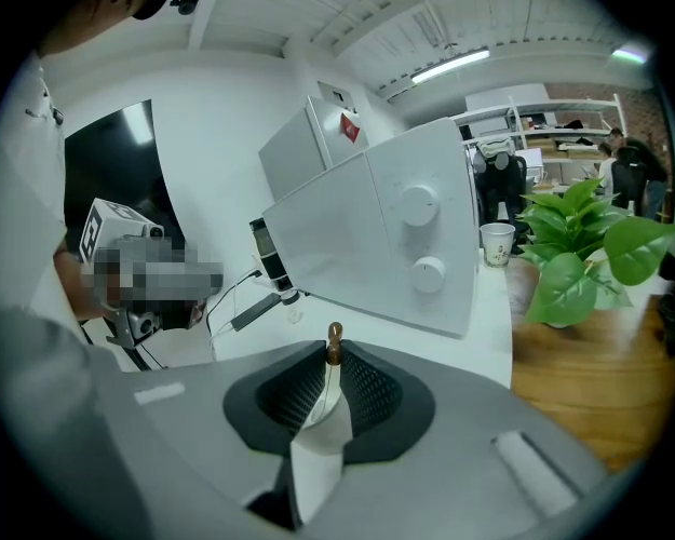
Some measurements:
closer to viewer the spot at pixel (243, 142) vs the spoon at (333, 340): spoon at (333, 340)
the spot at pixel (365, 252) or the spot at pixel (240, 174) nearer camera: spot at pixel (365, 252)
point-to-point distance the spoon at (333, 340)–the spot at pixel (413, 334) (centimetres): 18
